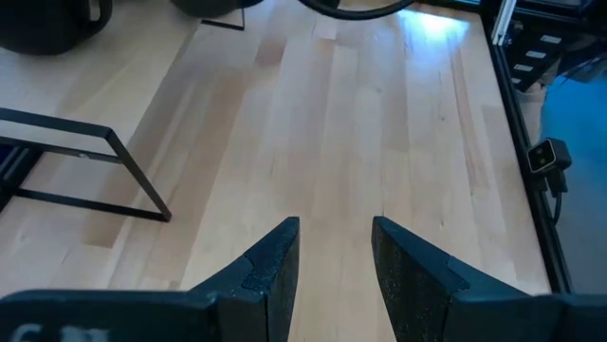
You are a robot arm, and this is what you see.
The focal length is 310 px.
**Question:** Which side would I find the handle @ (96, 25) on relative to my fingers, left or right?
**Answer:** Left

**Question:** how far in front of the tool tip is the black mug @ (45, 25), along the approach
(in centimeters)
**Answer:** About 21.1 cm

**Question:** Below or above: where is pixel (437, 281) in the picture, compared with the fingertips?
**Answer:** Below

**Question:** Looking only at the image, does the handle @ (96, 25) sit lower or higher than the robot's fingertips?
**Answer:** Higher

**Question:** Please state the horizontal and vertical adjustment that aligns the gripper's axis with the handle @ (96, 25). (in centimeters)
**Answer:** 22.3 cm to the left, 9.2 cm up

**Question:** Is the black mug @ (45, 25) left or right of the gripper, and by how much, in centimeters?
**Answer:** 25.1 cm to the left

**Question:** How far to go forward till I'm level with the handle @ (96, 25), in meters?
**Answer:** About 0.242 m

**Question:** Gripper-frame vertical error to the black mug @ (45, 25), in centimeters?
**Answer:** 8.9 cm up

